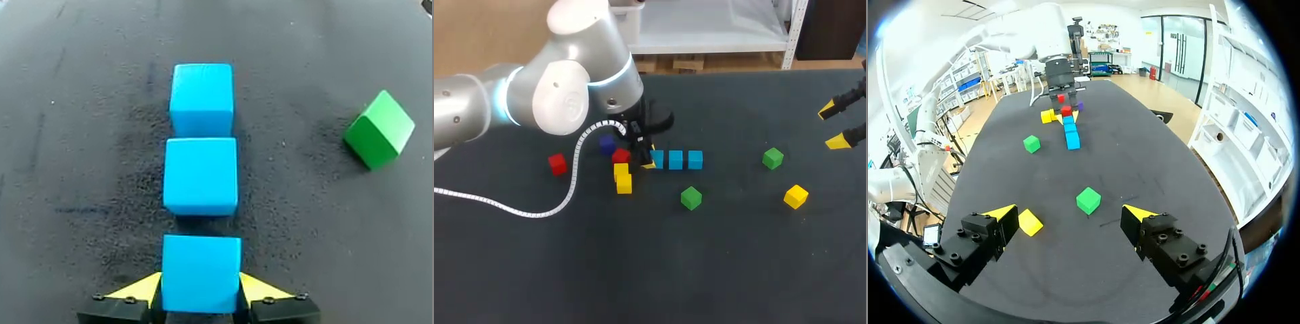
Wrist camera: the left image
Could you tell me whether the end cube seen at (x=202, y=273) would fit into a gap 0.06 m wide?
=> Yes
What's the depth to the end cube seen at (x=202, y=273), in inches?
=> Estimated at 3.5 in.
